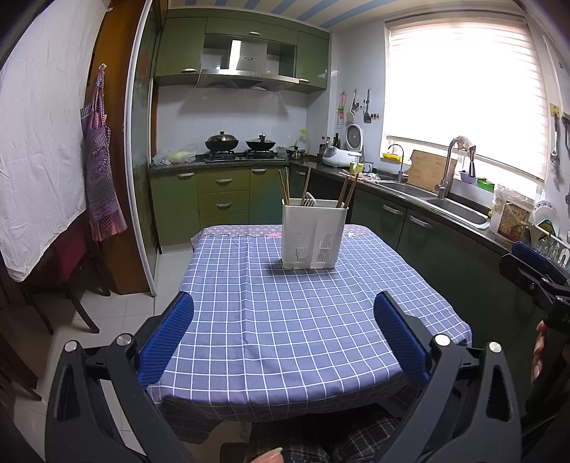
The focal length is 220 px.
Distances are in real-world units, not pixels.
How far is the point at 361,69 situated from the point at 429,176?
127.7cm

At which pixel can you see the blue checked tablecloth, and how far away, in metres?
(285, 321), 0.368 metres

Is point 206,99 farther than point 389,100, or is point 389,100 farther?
point 206,99

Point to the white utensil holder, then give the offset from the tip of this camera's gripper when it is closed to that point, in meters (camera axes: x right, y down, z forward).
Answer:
(314, 233), offset (0.070, -0.034, 0.355)

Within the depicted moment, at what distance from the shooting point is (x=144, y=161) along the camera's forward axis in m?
1.429

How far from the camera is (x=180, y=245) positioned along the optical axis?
188.7 centimetres

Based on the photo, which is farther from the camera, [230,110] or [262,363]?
[230,110]

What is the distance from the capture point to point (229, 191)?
187.3 centimetres

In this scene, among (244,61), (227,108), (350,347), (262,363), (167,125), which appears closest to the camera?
(262,363)

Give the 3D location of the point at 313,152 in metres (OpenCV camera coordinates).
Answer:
(0.353, -0.941, 2.410)

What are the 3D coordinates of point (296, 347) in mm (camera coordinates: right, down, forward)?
(22, 182, 315)

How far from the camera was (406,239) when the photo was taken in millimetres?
983

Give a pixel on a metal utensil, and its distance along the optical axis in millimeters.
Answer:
[309, 199], 505 millimeters

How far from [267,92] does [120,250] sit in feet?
7.092

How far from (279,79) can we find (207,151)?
41.06 inches

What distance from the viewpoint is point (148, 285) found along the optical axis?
1318 mm

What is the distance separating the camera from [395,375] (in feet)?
0.842

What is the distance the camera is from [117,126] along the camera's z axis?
856 mm

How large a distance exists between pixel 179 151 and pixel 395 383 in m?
2.386

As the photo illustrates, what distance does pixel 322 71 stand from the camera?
186.9cm
